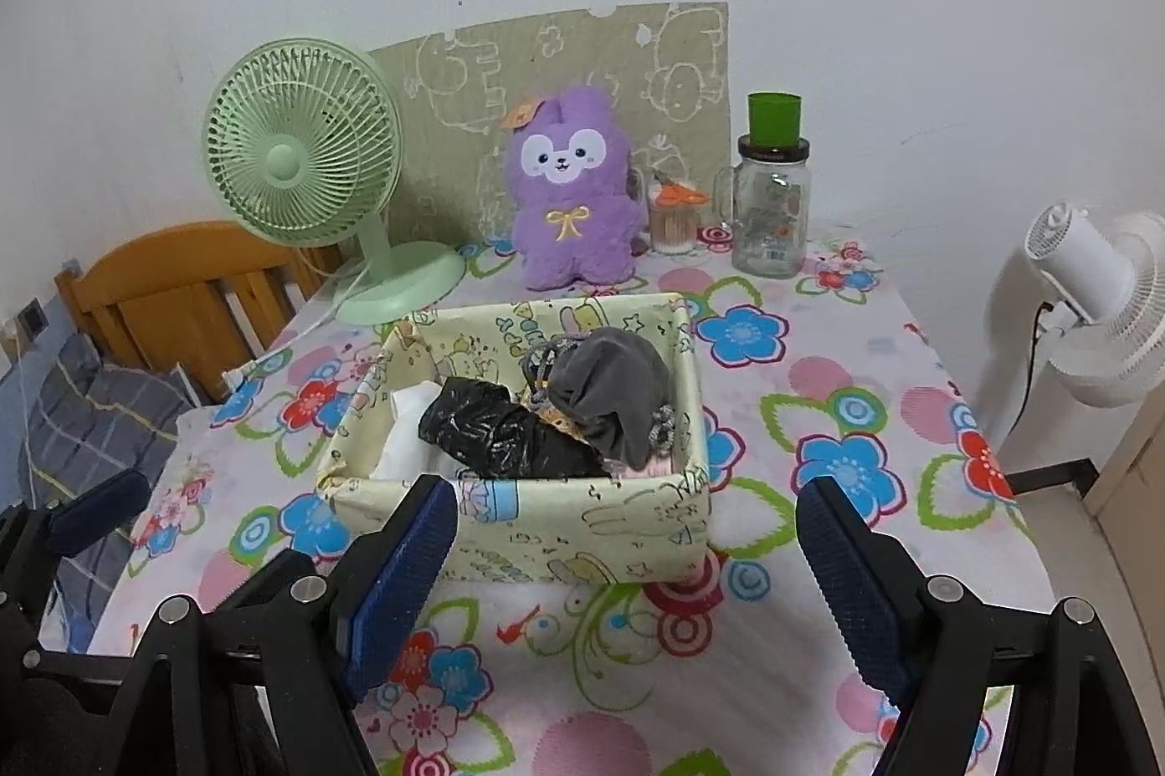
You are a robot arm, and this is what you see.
More than 200 mm wide: is that true of the purple plush toy?
nope
Which has the larger depth value, the green desk fan or the purple plush toy?
The purple plush toy, by depth.
Give me the depth of the pale yellow fabric box.
That's 228 mm.
